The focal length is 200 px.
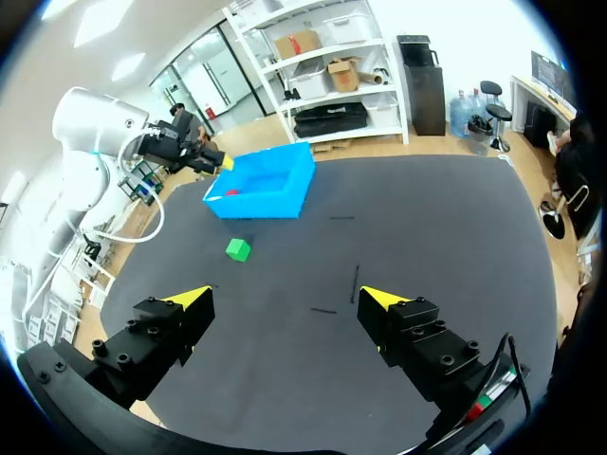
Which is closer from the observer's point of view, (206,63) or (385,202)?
(385,202)

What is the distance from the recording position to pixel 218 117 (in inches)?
142.45

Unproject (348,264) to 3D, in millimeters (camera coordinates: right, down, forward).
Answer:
(82, 65, 283)

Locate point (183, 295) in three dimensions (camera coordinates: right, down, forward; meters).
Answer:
(-0.058, 0.040, 0.090)

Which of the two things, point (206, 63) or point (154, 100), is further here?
point (154, 100)

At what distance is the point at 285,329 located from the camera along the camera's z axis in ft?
0.825

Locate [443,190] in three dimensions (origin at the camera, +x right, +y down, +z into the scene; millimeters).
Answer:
(276, -56, 289)

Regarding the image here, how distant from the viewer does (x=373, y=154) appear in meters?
1.574

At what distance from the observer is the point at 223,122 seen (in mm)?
3684

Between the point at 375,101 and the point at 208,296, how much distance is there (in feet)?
6.221

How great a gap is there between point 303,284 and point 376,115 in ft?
5.458

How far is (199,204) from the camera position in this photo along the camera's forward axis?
58.3 cm

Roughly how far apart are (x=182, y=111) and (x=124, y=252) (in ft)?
9.740

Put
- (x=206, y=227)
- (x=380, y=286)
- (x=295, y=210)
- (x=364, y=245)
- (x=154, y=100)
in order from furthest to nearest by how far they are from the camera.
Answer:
(x=154, y=100) → (x=206, y=227) → (x=295, y=210) → (x=364, y=245) → (x=380, y=286)

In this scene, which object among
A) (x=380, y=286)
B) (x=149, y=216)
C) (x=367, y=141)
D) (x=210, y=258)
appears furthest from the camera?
(x=149, y=216)

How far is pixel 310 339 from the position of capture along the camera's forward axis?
0.752 feet

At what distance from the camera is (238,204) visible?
1.312 feet

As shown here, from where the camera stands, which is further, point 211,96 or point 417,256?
point 211,96

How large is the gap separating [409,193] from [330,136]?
161.5 cm

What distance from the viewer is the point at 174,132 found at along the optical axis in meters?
0.285

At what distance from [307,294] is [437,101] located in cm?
187.8

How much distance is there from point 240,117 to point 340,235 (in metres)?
4.034

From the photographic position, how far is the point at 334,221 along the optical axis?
1.136 feet
